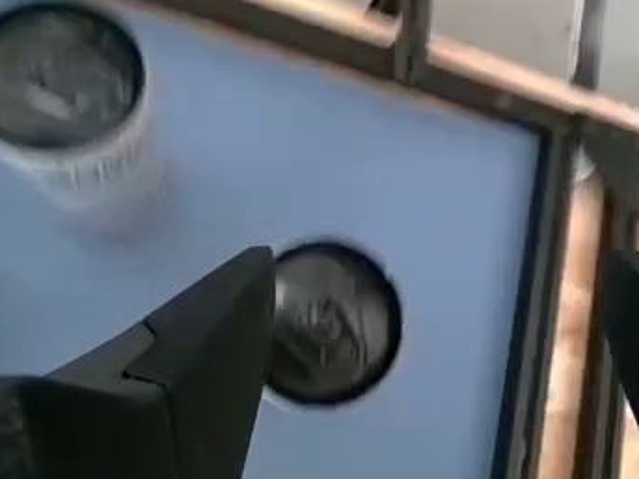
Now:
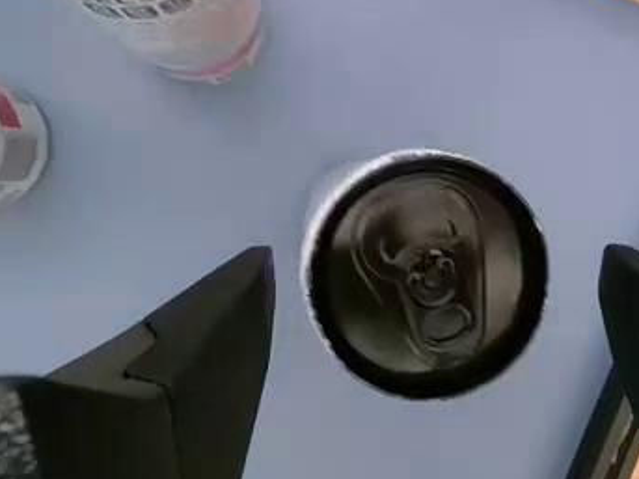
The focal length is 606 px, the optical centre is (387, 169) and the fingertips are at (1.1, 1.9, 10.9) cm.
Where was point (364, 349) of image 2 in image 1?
[284, 379]
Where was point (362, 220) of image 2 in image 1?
[281, 291]
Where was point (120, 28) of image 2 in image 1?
[66, 195]
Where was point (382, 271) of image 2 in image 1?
[291, 323]
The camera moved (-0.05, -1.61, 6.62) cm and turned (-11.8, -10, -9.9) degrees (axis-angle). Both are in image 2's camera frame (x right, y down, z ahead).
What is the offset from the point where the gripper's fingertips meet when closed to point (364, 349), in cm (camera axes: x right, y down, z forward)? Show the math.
Same point in image 1: (284, 379)
Lens distortion: small
Without the rotation = (284, 379) rotated by (11.8, 10, 9.9) degrees = (371, 234)
Shift in y = 234 - 349 = -115 px
Pixels from centre = 234 - 169 = 65 px
Depth = (focal length * move down - pixels from centre * move ahead) / shift = (606 * (-1.61) - 65 * 6.62) / (-115) = (-975.66 - 430.3) / (-115) = -1405.96 / (-115) = 12.2 cm
Right of the camera = (x - centre x) * depth / focal length = (364 - 387) * 12.2 / 606 = -0.5 cm
Down from the camera = (y - centre y) * depth / focal length = (349 - 169) * 12.2 / 606 = 3.6 cm
From the fingertips = (right, down, depth) - fingertips = (-0.5, 3.6, 12.2) - (1.1, 1.9, 10.9) = (-1.6, 1.7, 1.3) cm
Between the fingers? no
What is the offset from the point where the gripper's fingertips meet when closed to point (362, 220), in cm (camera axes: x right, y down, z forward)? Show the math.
Same point in image 1: (281, 291)
Lens distortion: small
Without the rotation = (281, 291) rotated by (11.8, 10, 9.9) degrees = (381, 154)
Shift in y = 154 - 220 = -66 px
Pixels from centre = 154 - 169 = -15 px
Depth = (focal length * move down - pixels from centre * move ahead) / shift = (606 * (-1.61) - (-15) * 6.62) / (-66) = (-975.66 - (-99.3)) / (-66) = -876.36 / (-66) = 13.3 cm
Right of the camera = (x - centre x) * depth / focal length = (362 - 387) * 13.3 / 606 = -0.5 cm
Down from the camera = (y - centre y) * depth / focal length = (220 - 169) * 13.3 / 606 = 1.1 cm
From the fingertips = (right, down, depth) - fingertips = (-0.5, 1.1, 13.3) - (1.1, 1.9, 10.9) = (-1.6, -0.8, 2.4) cm
Between the fingers? no
